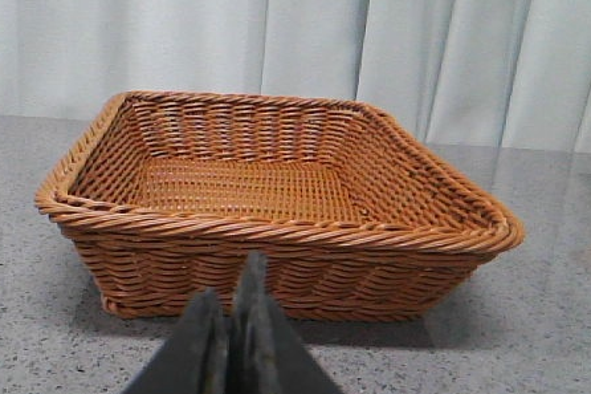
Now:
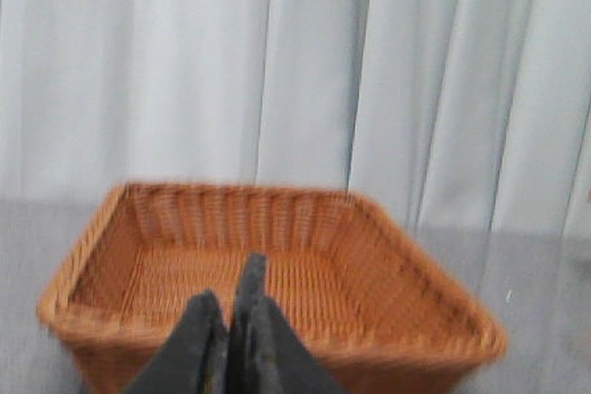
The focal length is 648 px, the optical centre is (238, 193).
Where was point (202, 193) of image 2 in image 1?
[205, 102]
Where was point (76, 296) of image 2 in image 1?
[76, 190]
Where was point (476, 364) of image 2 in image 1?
[490, 254]
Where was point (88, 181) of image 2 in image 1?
[88, 95]
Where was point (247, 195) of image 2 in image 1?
[252, 104]
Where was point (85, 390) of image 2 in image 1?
[88, 286]
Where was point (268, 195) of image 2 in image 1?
[274, 104]
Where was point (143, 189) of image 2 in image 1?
[144, 98]
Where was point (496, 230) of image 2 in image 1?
[506, 145]
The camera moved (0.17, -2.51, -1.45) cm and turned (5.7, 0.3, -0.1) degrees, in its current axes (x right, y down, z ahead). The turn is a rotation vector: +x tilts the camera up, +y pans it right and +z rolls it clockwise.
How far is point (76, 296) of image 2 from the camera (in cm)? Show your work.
Same point in image 1: (76, 190)
Lens distortion: small
With the camera's turn undone = (76, 190) rotated by (-5.7, -0.3, 0.1) degrees = (72, 254)
Disparity in y = 254 - 296 = -42 px
Pixels from centre = 254 - 193 = 61 px
Depth = (focal length × move down - pixels from centre × move ahead) / disparity = (648 × (-2.51) - 61 × (-1.45)) / (-42) = (-1626.48 - (-88.45)) / (-42) = -1538.03 / (-42) = 36.6 cm
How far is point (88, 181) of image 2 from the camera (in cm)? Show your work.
Same point in image 1: (88, 95)
Lens distortion: small
With the camera's turn undone = (88, 95) rotated by (-5.7, -0.3, 0.1) degrees = (86, 160)
Disparity in y = 160 - 181 = -21 px
Pixels from centre = 160 - 193 = -33 px
Depth = (focal length × move down - pixels from centre × move ahead) / disparity = (648 × (-2.51) - (-33) × (-1.45)) / (-21) = (-1626.48 - 47.85) / (-21) = -1674.33 / (-21) = 79.7 cm
